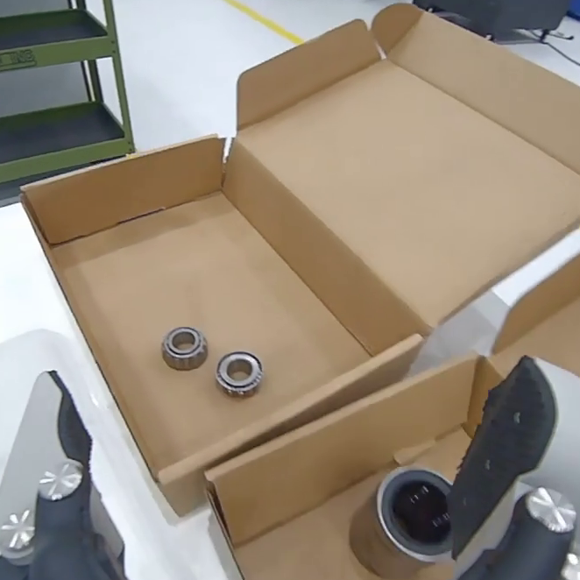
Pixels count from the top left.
Prompt: Tell me the distance from the viewpoint to the roller bearing seen at (183, 348).
[a] 90.1 cm
[b] 56.6 cm
[c] 22.3 cm
[d] 35.5 cm
Response: d

Prompt: What is the longest measurement of the cardboard box seen at (374, 194)?
[a] 48.3 cm
[b] 83.2 cm
Response: a

Prompt: 5 cm of clearance, enough for the roller bearing seen at (183, 348)?
[a] No
[b] Yes
Response: b

Prompt: How far back from the lens is the cardboard box seen at (374, 194)?
[a] 283.3 cm
[b] 144.2 cm
[c] 73.4 cm
[d] 37.3 cm
Response: d

